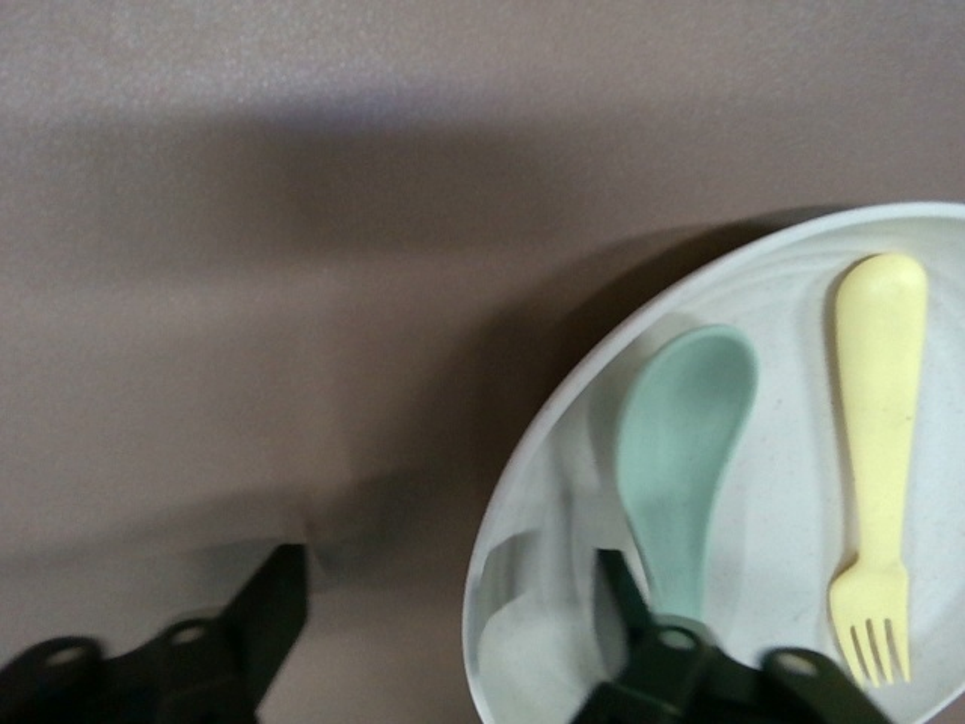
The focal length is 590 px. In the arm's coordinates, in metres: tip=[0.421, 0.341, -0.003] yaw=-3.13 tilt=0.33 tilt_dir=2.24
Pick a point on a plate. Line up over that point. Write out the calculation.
Plate: at (781, 527)
Where the gripper would land: (450, 589)
Gap right in the image ≈ 0.107 m
Gap up in the image ≈ 0.002 m
Image right, in the arm's axes = (cos(yaw), sin(yaw)) = (cos(-3.13), sin(-3.13)) = (-1.000, -0.012)
Image up, in the arm's axes = (-sin(yaw), cos(yaw)) = (0.012, -1.000)
Move = gap right * image right + gap up * image up = 0.107 * (-1.000, -0.012) + 0.002 * (0.012, -1.000) = (-0.107, -0.003) m
New position = tip + move = (0.421, 0.341) + (-0.107, -0.003) = (0.314, 0.338) m
Distance to move = sqrt((-0.107)^2 + (-0.003)^2) = 0.107 m
Lined up before the move (within 0.02 m)? 0.107 >= 0.02, so no
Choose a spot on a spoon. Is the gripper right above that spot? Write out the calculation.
Spoon: at (688, 403)
Where the gripper would land: (450, 589)
Gap right in the image ≈ 0.063 m
Gap up in the image ≈ 0.054 m
Image right, in the arm's axes = (cos(yaw), sin(yaw)) = (cos(-3.13), sin(-3.13)) = (-1.000, -0.012)
Image up, in the arm's axes = (-sin(yaw), cos(yaw)) = (0.012, -1.000)
Move = gap right * image right + gap up * image up = 0.063 * (-1.000, -0.012) + 0.054 * (0.012, -1.000) = (-0.062, -0.055) m
New position = tip + move = (0.421, 0.341) + (-0.062, -0.055) = (0.359, 0.286) m
Distance to move = sqrt((-0.062)^2 + (-0.055)^2) = 0.083 m
Lined up (within 0.02 m)? 0.083 >= 0.02, so no
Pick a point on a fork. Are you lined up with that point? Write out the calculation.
Fork: at (882, 294)
Where the gripper would land: (450, 589)
Gap right in the image ≈ 0.118 m
Gap up in the image ≈ 0.079 m
Image right, in the arm's axes = (cos(yaw), sin(yaw)) = (cos(-3.13), sin(-3.13)) = (-1.000, -0.012)
Image up, in the arm's axes = (-sin(yaw), cos(yaw)) = (0.012, -1.000)
Move = gap right * image right + gap up * image up = 0.118 * (-1.000, -0.012) + 0.079 * (0.012, -1.000) = (-0.117, -0.080) m
New position = tip + move = (0.421, 0.341) + (-0.117, -0.080) = (0.304, 0.261) m
Distance to move = sqrt((-0.117)^2 + (-0.080)^2) = 0.142 m
Lined up (within 0.02 m)? 0.142 >= 0.02, so no
